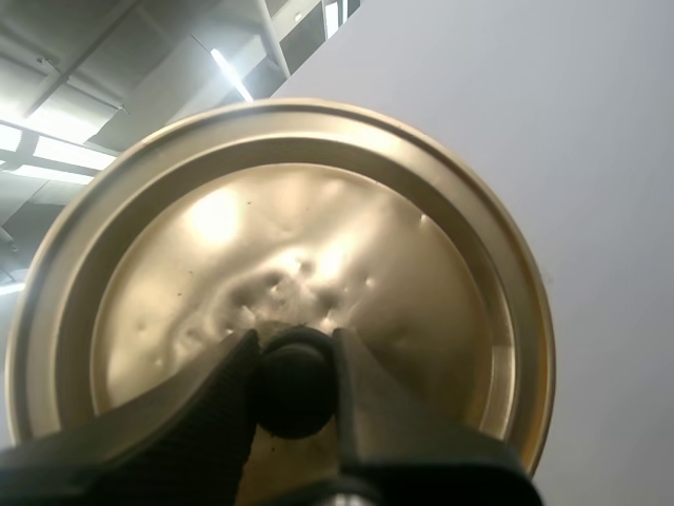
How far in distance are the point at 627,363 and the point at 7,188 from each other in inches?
82.28

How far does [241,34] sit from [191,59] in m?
0.328

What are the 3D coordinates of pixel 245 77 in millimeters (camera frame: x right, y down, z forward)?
(-601, -1063, 2483)

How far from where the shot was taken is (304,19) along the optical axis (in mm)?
2483

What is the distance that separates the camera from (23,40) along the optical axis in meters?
1.447

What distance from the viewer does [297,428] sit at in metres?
0.113

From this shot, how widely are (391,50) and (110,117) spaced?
1824 mm

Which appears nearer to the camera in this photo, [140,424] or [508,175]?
[140,424]

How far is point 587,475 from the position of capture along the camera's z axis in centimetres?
43.4

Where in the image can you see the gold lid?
(317, 233)

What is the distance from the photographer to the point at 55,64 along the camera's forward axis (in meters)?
1.458

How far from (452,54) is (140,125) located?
201.5 centimetres

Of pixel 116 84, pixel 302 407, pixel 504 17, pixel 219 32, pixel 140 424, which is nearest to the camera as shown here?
pixel 140 424

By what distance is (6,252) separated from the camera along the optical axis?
1.984 metres

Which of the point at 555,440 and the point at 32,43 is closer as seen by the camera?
the point at 555,440

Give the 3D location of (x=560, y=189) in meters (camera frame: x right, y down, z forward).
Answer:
(0.217, -0.063, 0.409)

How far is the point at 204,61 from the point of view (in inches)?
79.49

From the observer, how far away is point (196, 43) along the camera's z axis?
187.0 cm
